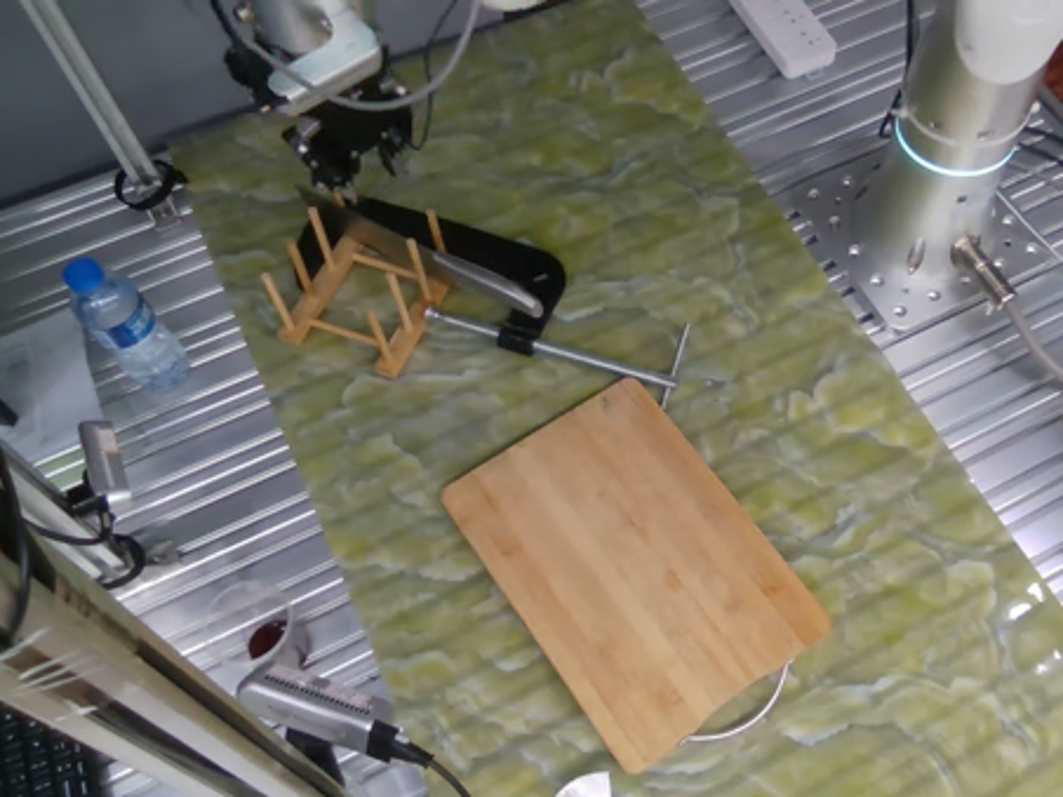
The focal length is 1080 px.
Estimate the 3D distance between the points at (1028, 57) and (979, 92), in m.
0.05
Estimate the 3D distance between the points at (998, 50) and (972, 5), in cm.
5.8
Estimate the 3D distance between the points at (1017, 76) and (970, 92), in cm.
4.3
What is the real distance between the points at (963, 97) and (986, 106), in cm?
2.4
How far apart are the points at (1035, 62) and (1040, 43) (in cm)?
2.7
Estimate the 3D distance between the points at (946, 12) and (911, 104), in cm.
11.6
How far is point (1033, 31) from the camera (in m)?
0.92
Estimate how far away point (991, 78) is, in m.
0.97
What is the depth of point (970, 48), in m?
0.94
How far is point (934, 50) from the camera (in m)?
0.99
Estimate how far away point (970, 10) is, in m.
0.90
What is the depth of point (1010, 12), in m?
0.90
